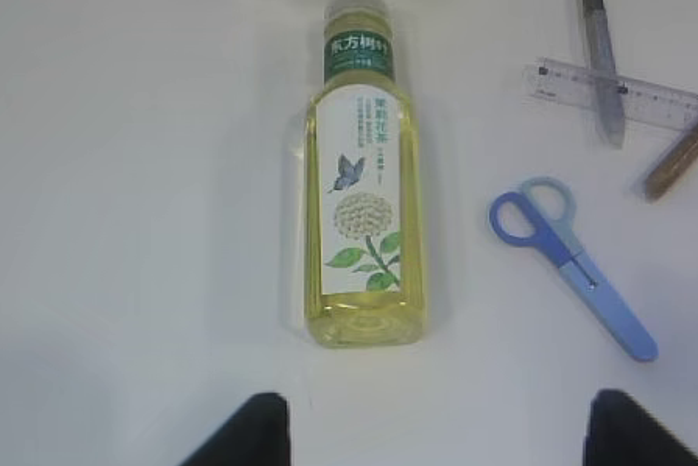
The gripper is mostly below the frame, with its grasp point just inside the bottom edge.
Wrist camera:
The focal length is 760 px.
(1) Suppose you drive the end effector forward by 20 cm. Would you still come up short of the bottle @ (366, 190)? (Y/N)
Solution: Y.
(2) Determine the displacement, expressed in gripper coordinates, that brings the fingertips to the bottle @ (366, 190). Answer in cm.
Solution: 3.2 to the left / 4.1 down / 26.4 forward
